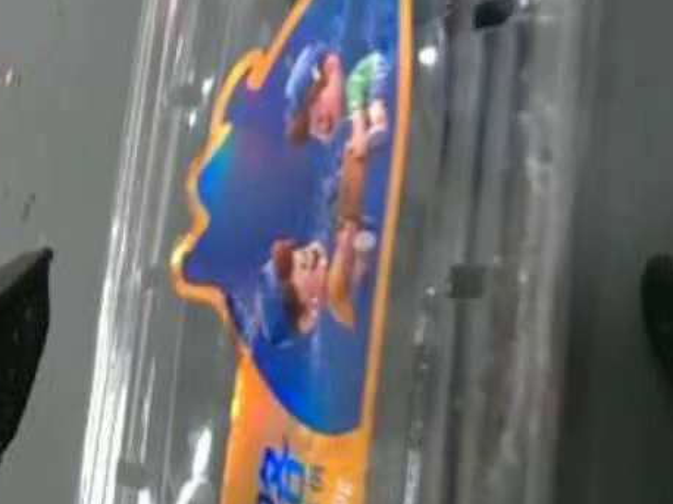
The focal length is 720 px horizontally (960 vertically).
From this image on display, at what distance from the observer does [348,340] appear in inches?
4.99

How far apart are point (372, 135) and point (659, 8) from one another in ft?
0.190

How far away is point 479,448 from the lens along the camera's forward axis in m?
0.134

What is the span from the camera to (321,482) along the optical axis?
12.7cm

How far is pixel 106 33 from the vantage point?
27.4cm

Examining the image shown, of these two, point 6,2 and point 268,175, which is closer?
point 268,175

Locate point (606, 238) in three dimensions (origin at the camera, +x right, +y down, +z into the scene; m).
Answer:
(0.049, -0.002, 0.133)

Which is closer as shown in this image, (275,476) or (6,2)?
(275,476)

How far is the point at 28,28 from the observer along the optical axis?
1.065 feet

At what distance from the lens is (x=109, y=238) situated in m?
0.237

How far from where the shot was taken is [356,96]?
5.12 inches

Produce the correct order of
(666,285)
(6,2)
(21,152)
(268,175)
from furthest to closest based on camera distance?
(6,2)
(21,152)
(268,175)
(666,285)

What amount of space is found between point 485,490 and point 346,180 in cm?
5.0

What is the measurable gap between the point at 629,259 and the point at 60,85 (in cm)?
23.6

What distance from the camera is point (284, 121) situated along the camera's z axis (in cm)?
14.4

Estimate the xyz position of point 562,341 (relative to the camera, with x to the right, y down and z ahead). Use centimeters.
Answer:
(4.1, 1.2, 13.3)

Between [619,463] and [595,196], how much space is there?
37mm

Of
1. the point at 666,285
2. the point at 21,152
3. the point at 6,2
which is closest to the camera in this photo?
the point at 666,285

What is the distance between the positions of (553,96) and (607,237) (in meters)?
0.023

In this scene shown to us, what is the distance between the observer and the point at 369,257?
0.124 m

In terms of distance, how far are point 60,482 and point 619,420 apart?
17.2cm

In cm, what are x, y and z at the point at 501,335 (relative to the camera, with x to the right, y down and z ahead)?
(3.1, 1.2, 13.6)
